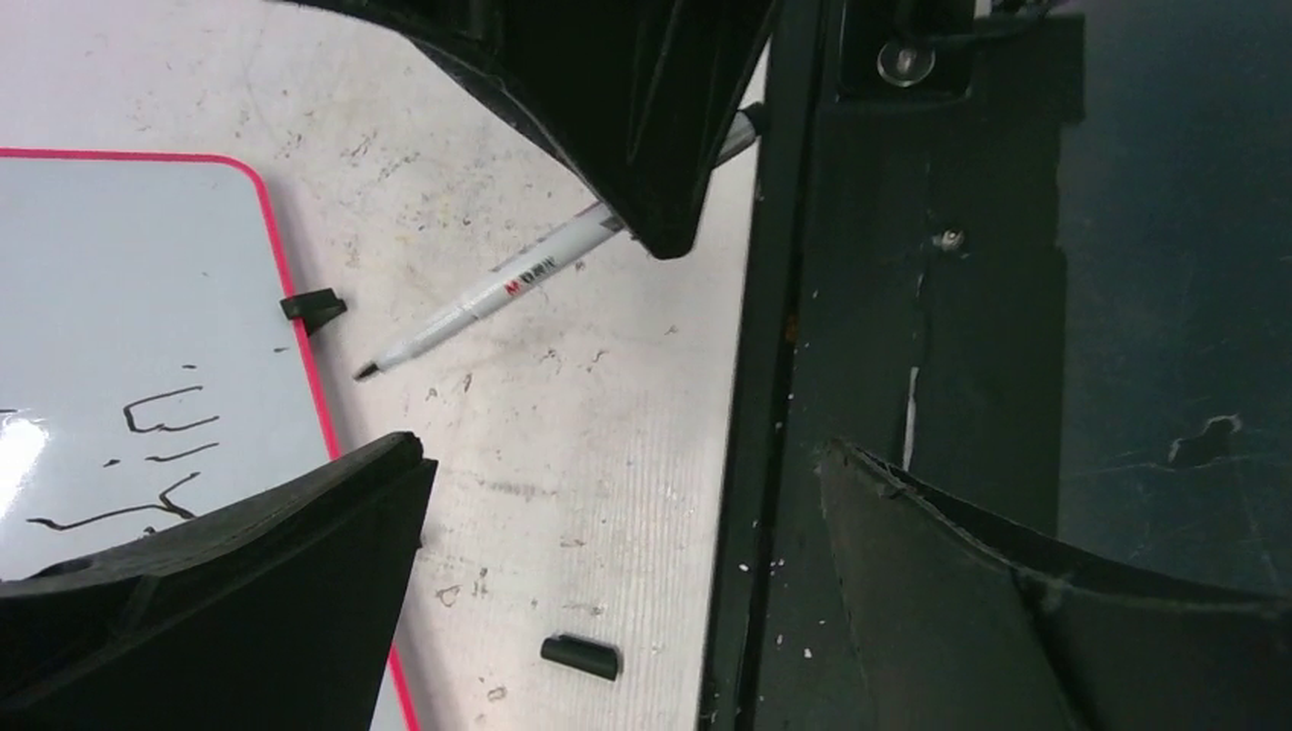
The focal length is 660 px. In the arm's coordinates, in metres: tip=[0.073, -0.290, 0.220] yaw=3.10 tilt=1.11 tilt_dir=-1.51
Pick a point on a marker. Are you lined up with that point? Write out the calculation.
Marker: at (590, 229)
Where the gripper would land, going straight down: (717, 488)
Gap right in the image ~ -0.014 m
Gap up in the image ~ 0.061 m
Image right, in the arm's axes = (cos(yaw), sin(yaw)) = (cos(3.10), sin(3.10)) = (-0.999, 0.042)
Image up, in the arm's axes = (-sin(yaw), cos(yaw)) = (-0.042, -0.999)
Move = gap right * image right + gap up * image up = -0.014 * (-0.999, 0.042) + 0.061 * (-0.042, -0.999) = (0.011, -0.062) m
Goal = tip + move = (0.073, -0.290) + (0.011, -0.062) = (0.084, -0.352) m
Length of the move = sqrt(0.011**2 + (-0.062)**2) = 0.063 m
Lined up (within 0.02 m)? 0.063 >= 0.02, so no
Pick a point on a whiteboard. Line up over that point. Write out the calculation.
Whiteboard: at (163, 411)
Where the gripper would land, going straight down: (717, 488)
Gap right in the image ~ -0.277 m
Gap up in the image ~ 0.035 m
Image right, in the arm's axes = (cos(yaw), sin(yaw)) = (cos(3.10), sin(3.10)) = (-0.999, 0.042)
Image up, in the arm's axes = (-sin(yaw), cos(yaw)) = (-0.042, -0.999)
Move = gap right * image right + gap up * image up = -0.277 * (-0.999, 0.042) + 0.035 * (-0.042, -0.999) = (0.275, -0.047) m
Goal = tip + move = (0.073, -0.290) + (0.275, -0.047) = (0.348, -0.337) m
Length of the move = sqrt(0.275**2 + (-0.047)**2) = 0.279 m
Lined up to begin with (within 0.02 m)? 0.279 >= 0.02, so no
